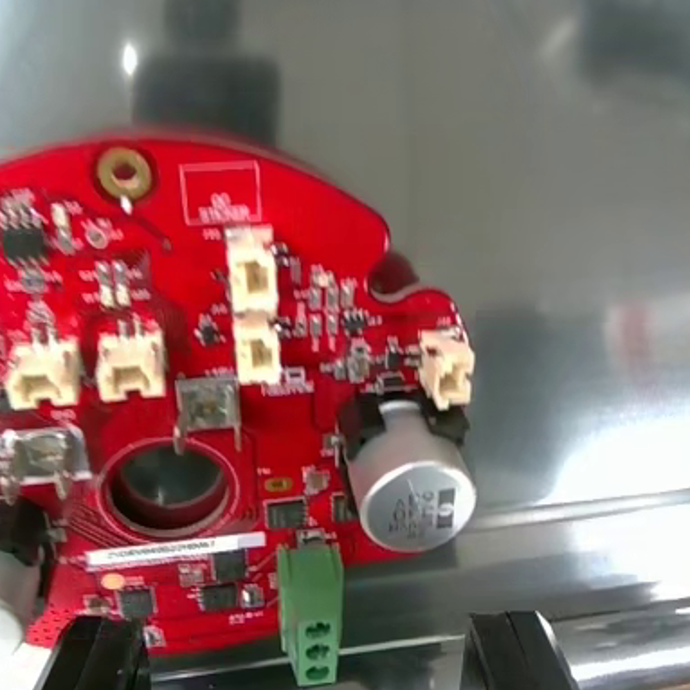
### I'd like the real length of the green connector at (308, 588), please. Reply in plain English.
The estimated length of the green connector at (308, 588) is 0.023 m.

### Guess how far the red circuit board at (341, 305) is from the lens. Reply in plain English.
Along the camera's viewing axis, the red circuit board at (341, 305) is 0.097 m out.

